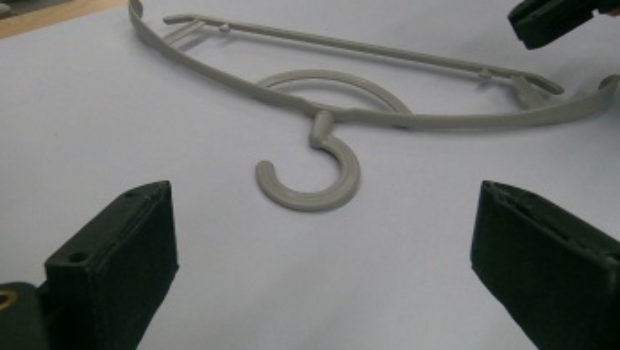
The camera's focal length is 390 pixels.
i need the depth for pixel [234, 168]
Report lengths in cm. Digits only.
24.6

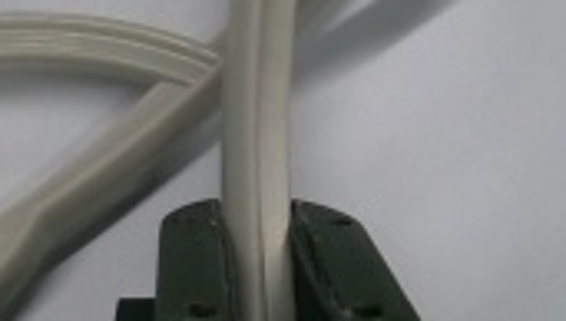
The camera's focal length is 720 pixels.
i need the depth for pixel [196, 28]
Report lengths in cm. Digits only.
13.6

